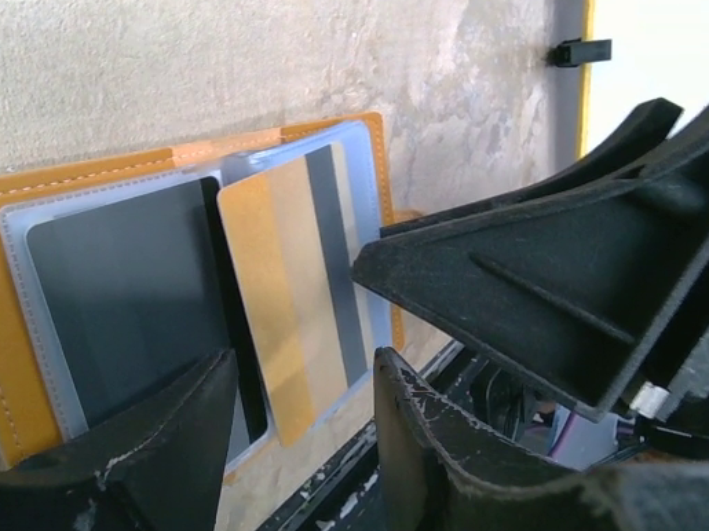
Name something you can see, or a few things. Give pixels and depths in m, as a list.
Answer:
- black card (134,286): 0.129 m
- black rail (340,513): 0.222 m

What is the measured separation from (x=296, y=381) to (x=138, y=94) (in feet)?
0.322

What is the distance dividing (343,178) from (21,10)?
101 millimetres

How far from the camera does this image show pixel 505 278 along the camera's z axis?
0.159 metres

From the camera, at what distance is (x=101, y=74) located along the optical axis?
0.413 feet

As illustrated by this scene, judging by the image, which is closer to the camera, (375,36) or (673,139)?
(673,139)

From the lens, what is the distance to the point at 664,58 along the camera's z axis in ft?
1.225

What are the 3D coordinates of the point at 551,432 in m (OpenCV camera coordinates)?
(0.153, 0.130, 0.419)

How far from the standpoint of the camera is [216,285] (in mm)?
150

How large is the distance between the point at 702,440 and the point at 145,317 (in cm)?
30.0

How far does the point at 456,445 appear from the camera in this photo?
0.081 metres

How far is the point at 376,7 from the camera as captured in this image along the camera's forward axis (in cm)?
20.9

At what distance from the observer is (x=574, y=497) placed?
37mm

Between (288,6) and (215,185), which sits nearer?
(215,185)

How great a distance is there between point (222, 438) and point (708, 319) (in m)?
0.130

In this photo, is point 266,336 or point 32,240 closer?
point 32,240

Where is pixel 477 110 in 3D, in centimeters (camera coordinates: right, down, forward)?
(6.5, -8.3, 28.9)

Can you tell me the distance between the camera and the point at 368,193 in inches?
7.66
